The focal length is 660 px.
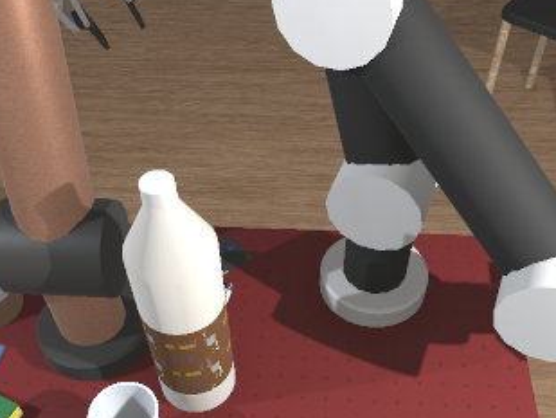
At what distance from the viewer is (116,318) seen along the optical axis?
0.76 meters

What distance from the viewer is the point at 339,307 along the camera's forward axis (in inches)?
31.94

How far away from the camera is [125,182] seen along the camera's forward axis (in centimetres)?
223.6

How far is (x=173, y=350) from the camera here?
64.4 centimetres

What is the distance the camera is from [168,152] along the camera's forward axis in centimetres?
234.5

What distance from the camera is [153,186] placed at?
1.783 feet

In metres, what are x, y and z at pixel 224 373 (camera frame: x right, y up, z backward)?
(-0.060, -0.181, -0.709)

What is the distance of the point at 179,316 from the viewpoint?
60.4 centimetres

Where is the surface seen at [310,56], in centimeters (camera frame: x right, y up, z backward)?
(2.8, 13.1, -60.0)

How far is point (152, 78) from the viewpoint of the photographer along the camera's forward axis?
2.67 meters

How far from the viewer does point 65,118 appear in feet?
1.99
